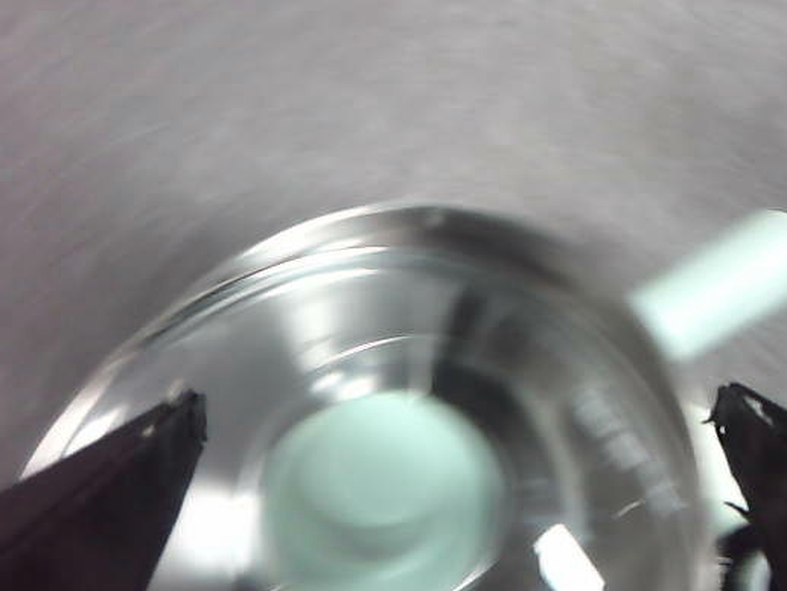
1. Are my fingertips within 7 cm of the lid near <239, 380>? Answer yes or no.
No.
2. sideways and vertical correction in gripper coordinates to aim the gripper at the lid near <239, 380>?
Left: 6.5 cm, down: 3.7 cm.
